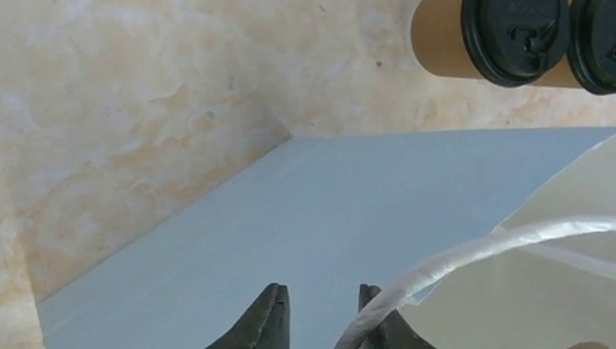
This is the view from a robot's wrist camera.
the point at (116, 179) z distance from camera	0.380 m.
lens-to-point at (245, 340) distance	0.104 m.
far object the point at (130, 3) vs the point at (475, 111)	The point at (475, 111).
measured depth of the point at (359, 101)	0.459 m.
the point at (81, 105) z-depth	0.368 m.
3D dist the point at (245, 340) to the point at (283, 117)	0.335 m.
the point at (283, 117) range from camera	0.431 m.
